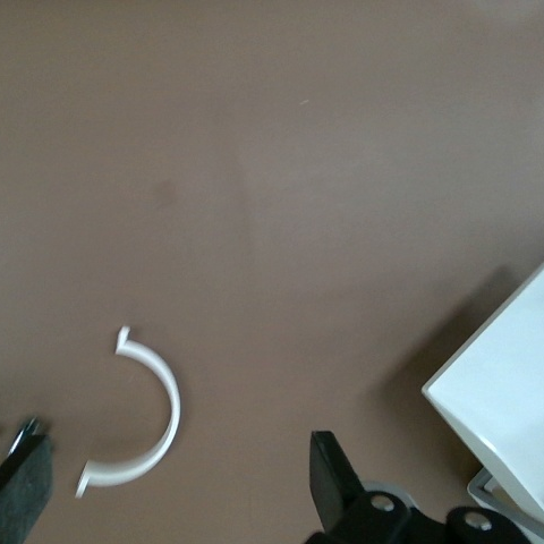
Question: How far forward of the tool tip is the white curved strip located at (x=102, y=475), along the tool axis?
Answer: Roughly 32.8 cm ahead of the tips.

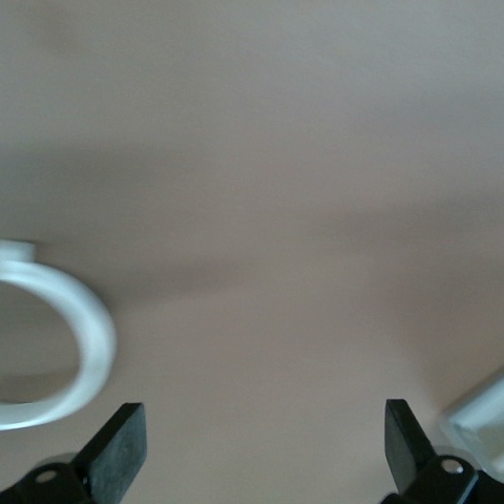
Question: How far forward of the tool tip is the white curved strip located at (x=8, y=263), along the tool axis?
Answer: Roughly 17.5 cm ahead of the tips.

